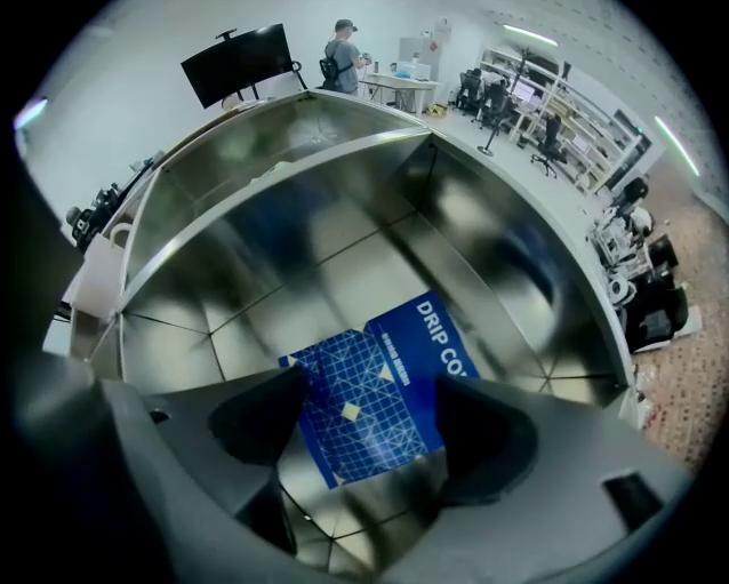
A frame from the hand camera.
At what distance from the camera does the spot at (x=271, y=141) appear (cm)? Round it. 17 cm.
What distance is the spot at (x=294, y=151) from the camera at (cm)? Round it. 20 cm.
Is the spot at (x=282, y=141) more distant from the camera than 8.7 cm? Yes.
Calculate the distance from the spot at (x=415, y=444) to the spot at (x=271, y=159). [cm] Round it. 34 cm.
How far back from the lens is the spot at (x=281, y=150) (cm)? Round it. 19 cm.
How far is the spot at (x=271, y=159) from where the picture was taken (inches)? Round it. 7 in.
